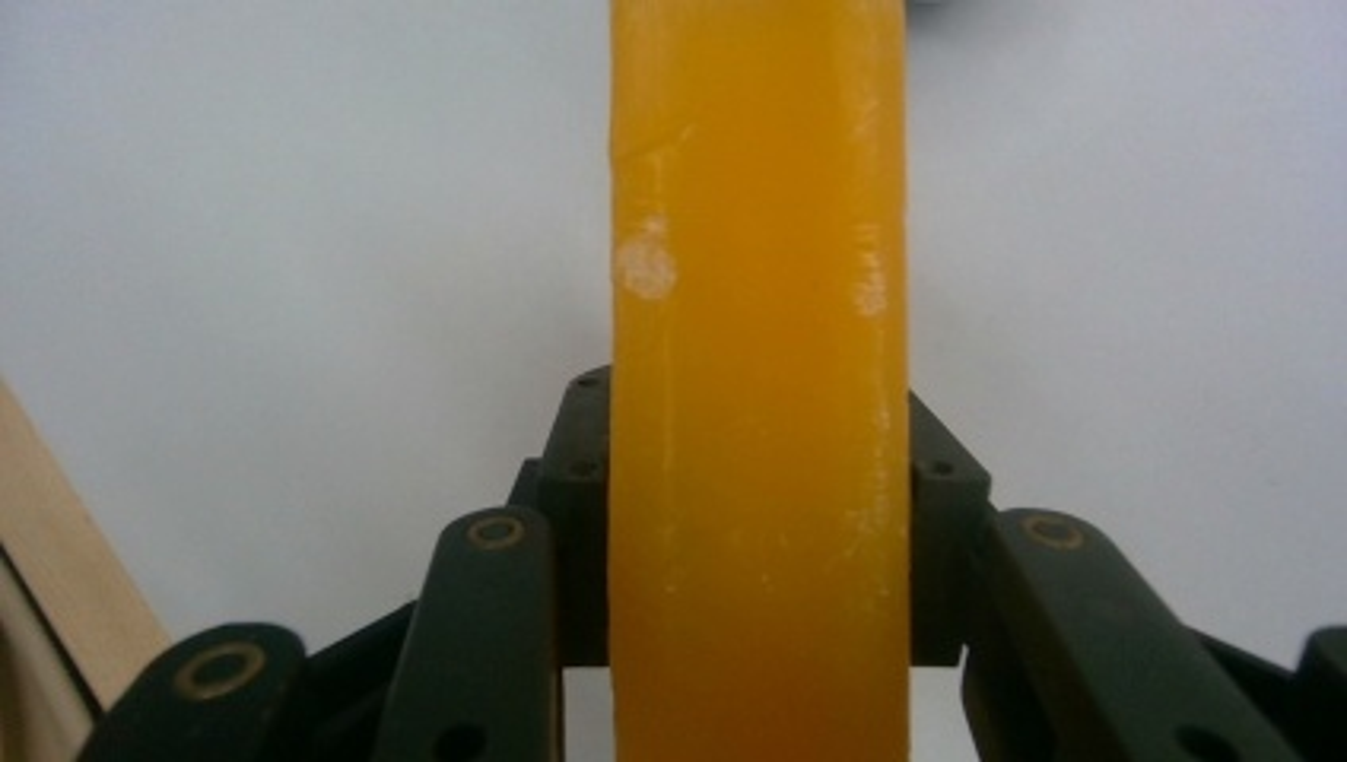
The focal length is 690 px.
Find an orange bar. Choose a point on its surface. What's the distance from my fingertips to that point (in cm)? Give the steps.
Where the fingertips would meet: at (727, 420), depth ≈ 11.2 cm
Orange bar: at (760, 280), depth ≈ 7.1 cm
Ahead = object depth - fingertip depth = 7.1 - 11.2 = -4.1 cm
Right of the fingertips ≈ 0.0 cm
Down from the fingertips ≈ -1.7 cm
Distance = sqrt(ahead^2 + right^2 + down^2) = sqrt((-4.1)^2 + 0.0^2 + (-1.7)^2) = 4.4 cm
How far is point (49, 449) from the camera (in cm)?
18.1
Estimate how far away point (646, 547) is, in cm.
7.2
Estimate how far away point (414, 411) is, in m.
0.189
